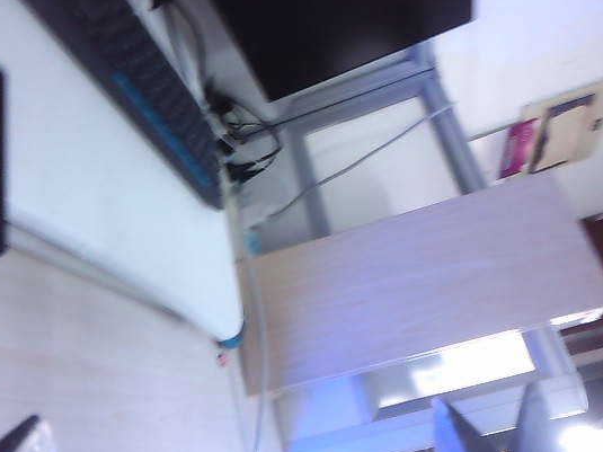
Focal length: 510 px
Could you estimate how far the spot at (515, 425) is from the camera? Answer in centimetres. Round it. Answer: around 41 cm
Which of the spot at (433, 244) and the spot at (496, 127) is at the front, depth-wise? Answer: the spot at (433, 244)
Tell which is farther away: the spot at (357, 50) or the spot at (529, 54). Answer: the spot at (529, 54)
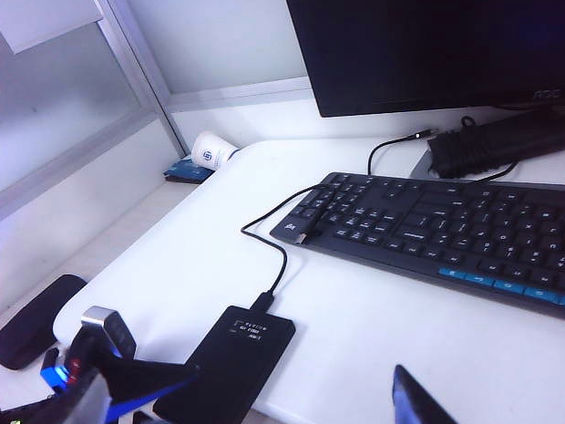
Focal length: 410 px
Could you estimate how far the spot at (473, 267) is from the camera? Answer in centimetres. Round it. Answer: around 35 cm
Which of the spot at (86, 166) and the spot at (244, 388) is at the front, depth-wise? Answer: the spot at (244, 388)
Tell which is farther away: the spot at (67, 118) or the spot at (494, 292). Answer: the spot at (67, 118)
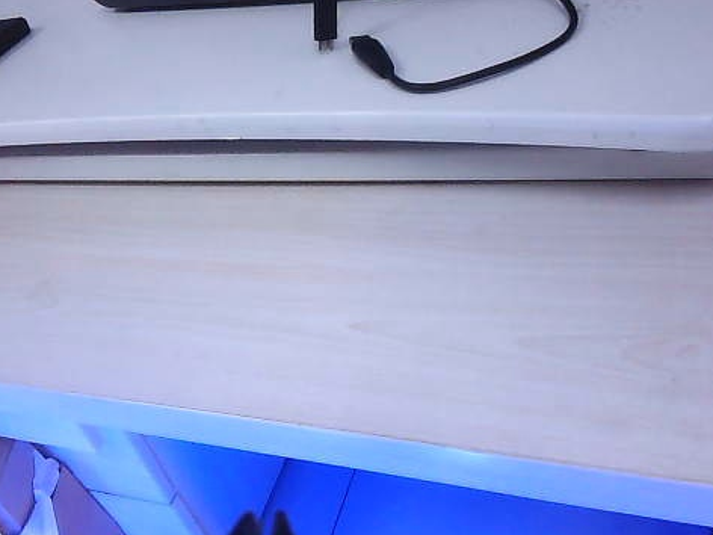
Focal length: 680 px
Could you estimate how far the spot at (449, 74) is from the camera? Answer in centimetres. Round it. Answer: around 37 cm
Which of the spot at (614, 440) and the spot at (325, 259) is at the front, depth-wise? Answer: the spot at (614, 440)
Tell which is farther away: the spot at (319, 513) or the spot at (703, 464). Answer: the spot at (319, 513)
